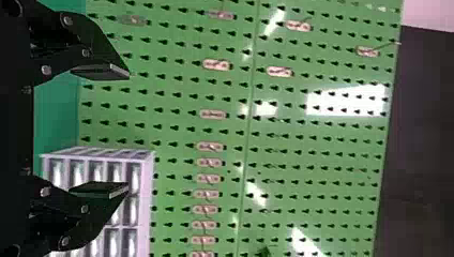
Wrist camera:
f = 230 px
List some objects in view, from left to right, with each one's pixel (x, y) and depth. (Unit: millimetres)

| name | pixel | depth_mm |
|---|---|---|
| white plastic organizer box | [126, 233] | 550 |
| green pegboard | [266, 122] | 735 |

